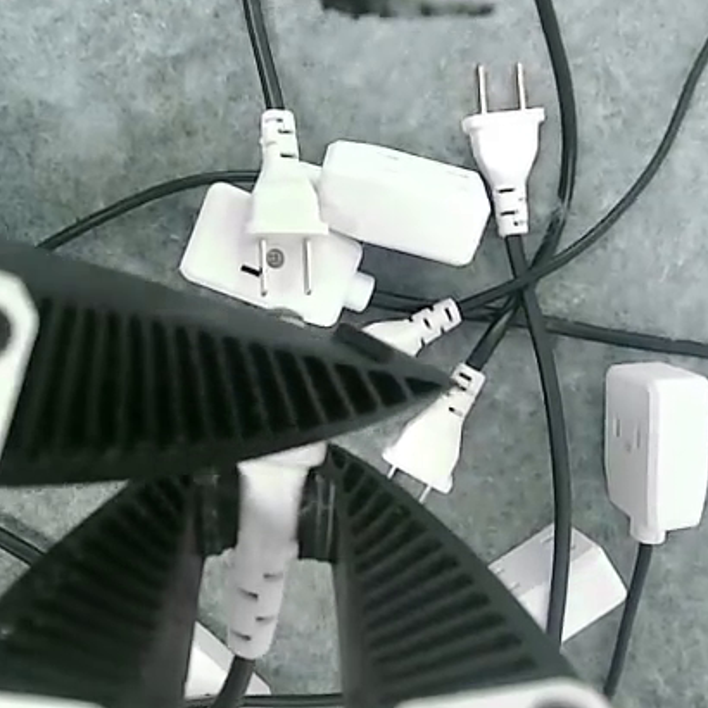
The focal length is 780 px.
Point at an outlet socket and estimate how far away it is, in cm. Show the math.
Position in the image: (657, 423)
Edge pixels: (658, 361), (658, 544)
Apparent size = 544 − 361 = 183 px
Actual size ≈ 5.8 cm
Depth = focal length × actual size / apparent size = 780 × 5.8 / 183 = 24.7 cm
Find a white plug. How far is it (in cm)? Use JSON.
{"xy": [266, 551], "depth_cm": 12.8}
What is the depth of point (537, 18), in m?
0.246
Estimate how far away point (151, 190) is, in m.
0.237
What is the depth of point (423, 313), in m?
0.241
